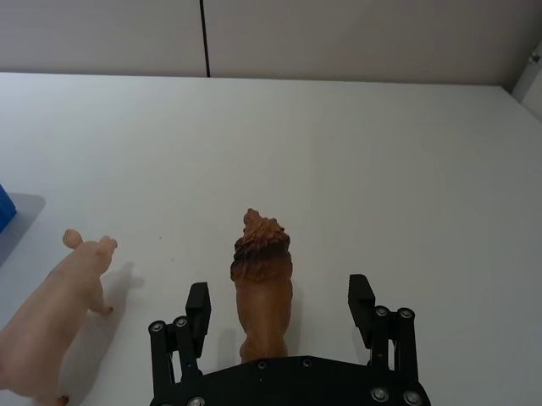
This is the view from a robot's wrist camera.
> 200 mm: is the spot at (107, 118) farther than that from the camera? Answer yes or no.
Yes.
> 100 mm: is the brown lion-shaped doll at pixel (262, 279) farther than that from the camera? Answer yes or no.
Yes.
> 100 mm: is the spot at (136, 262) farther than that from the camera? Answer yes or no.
Yes.
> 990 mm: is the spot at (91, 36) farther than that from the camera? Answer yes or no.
No.
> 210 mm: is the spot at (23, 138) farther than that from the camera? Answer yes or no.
Yes.
